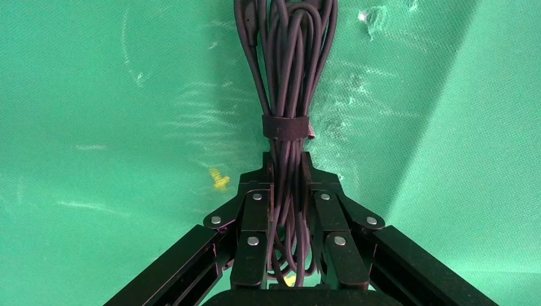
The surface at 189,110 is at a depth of 6.6 inches.
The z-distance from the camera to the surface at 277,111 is 5.5 inches.
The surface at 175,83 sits 6.4 inches from the camera.
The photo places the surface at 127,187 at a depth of 7.1 inches.
